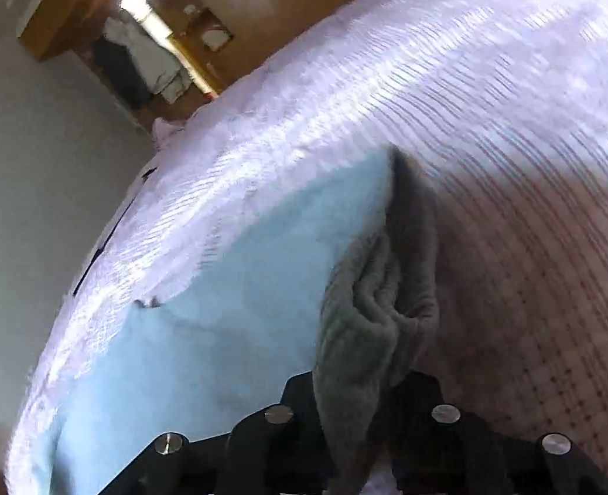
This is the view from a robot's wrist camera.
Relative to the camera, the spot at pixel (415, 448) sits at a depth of 6.8 cm.
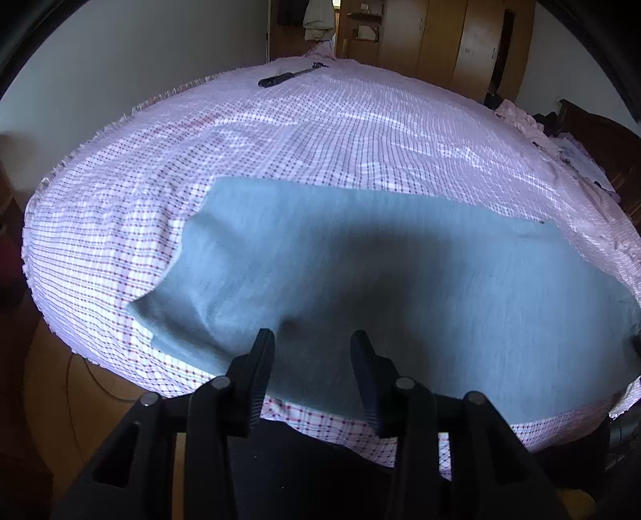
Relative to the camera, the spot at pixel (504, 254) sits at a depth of 15.8 cm.
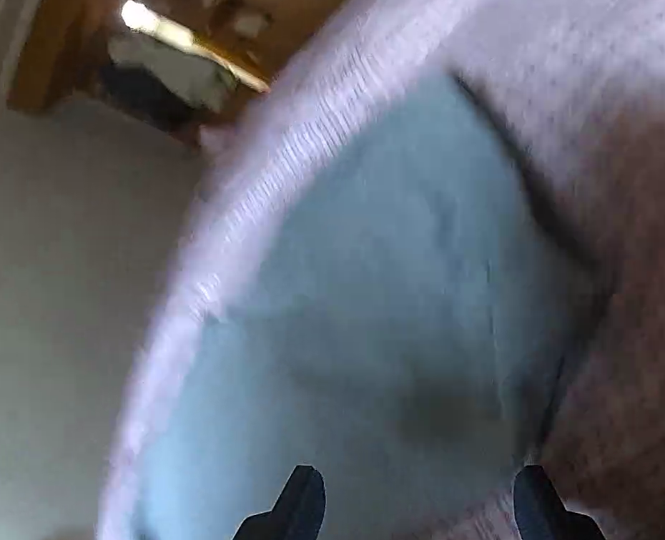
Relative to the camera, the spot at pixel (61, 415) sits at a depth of 170.0 cm.
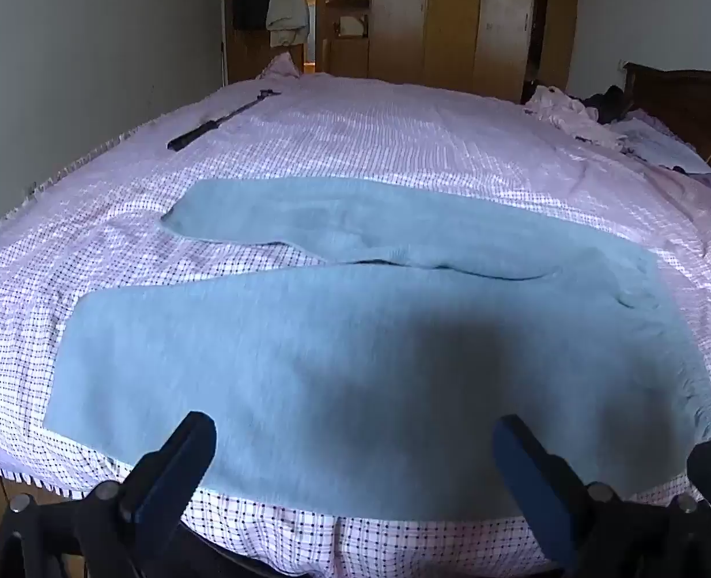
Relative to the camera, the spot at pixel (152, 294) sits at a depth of 26.5 cm.
